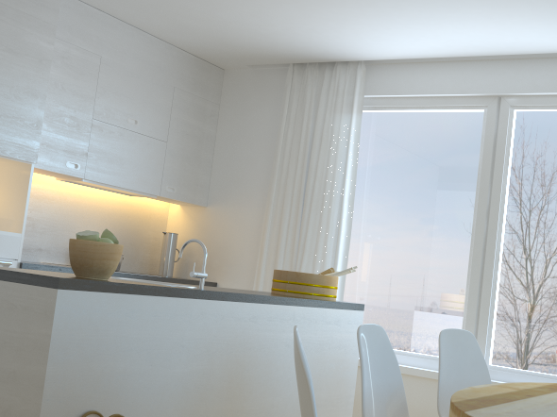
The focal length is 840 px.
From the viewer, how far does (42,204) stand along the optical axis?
5.87 meters

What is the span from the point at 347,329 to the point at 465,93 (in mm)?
2060

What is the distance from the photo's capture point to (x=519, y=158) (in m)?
5.64

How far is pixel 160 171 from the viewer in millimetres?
6327

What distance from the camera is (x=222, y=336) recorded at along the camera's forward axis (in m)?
3.66

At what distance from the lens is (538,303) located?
5.44 metres

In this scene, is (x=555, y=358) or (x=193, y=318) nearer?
(x=193, y=318)

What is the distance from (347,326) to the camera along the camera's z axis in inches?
185

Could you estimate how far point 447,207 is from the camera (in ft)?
19.2

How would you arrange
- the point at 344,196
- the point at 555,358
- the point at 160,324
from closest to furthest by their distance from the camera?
the point at 160,324, the point at 555,358, the point at 344,196

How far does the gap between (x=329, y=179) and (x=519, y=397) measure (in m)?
3.44

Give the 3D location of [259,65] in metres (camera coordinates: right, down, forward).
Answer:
(-0.16, -1.15, 6.75)

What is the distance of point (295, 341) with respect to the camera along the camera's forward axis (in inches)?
94.0

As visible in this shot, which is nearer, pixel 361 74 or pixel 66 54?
pixel 66 54

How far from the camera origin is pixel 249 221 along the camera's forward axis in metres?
6.60

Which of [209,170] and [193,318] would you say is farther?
[209,170]

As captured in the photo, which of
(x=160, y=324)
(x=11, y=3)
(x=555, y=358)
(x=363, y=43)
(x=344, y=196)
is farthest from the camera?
(x=344, y=196)

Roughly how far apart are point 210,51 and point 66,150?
59.2 inches

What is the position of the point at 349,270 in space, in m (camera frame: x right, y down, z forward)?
(0.41, 0.35, 4.74)

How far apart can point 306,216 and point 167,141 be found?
3.96ft

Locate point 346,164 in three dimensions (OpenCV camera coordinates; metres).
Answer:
(0.50, -0.32, 6.13)

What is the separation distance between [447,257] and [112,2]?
9.32ft

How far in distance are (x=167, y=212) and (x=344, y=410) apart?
9.44 feet
